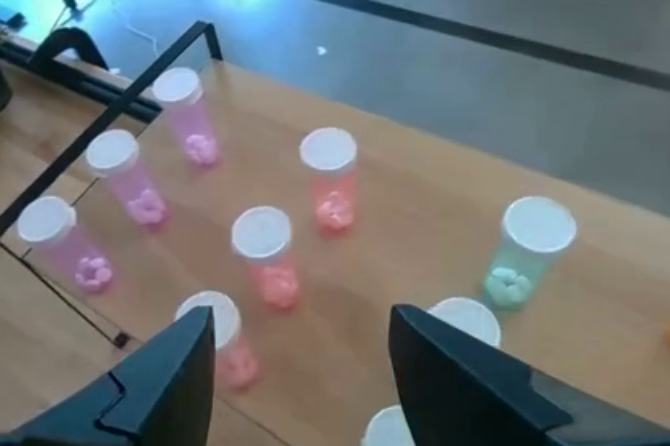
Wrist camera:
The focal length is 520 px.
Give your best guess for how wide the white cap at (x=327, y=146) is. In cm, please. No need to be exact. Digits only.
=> 3
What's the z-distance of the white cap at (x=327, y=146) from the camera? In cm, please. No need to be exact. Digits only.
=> 25
